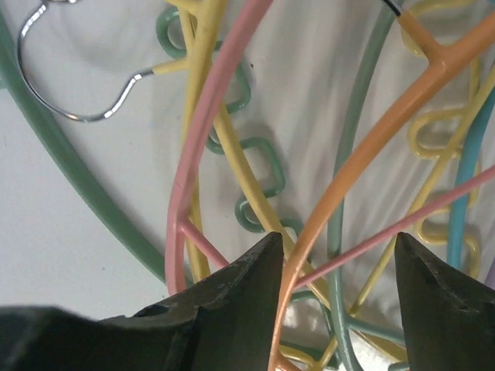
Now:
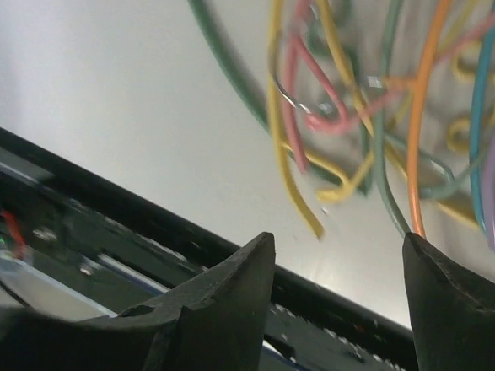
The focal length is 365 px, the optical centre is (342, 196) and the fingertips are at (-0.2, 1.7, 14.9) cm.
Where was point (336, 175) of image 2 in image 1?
[303, 361]
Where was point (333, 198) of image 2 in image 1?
out of view
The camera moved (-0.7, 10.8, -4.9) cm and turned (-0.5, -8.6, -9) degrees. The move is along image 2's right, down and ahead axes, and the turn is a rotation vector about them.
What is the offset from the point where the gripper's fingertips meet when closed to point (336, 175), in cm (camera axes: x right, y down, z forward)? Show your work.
Same point in image 1: (303, 361)
Lens distortion: small
With the camera's turn undone = (303, 361) rotated by (0.5, 8.6, 9) degrees = (333, 352)
Parallax in y = 352 - 175 = 177 px
Pixels from centre = 352 - 196 = 156 px
Depth = (focal length × move down - pixels from centre × move ahead) / parallax = (365 × 10.8 - 156 × (-4.9)) / 177 = (3942 - (-764.4)) / 177 = 4706.4 / 177 = 26.6 cm
Right of the camera = (x - centre x) × depth / focal length = (336 - 342) × 26.6 / 365 = -0.4 cm
Down from the camera = (y - centre y) × depth / focal length = (175 - 196) × 26.6 / 365 = -1.5 cm
From the fingertips = (right, down, depth) - fingertips = (-0.4, -1.5, 26.6) - (-0.2, 1.7, 14.9) = (-0.2, -3.2, 11.7) cm
Is that point where the fingertips would close? no
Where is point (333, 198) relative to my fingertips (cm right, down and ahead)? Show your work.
Same point in image 1: out of view, so can't triangulate
Depth ≈ 27.3 cm
Right of the camera = (x - centre x) × depth / focal length = (333 - 342) × 27.3 / 365 = -0.7 cm
Down from the camera = (y - centre y) × depth / focal length = (198 - 196) × 27.3 / 365 = 0.1 cm
From the fingertips = (right, down, depth) - fingertips = (-0.7, 0.1, 27.3) - (-0.2, 1.7, 14.9) = (-0.5, -1.6, 12.4) cm
Is that point where the fingertips would close? no
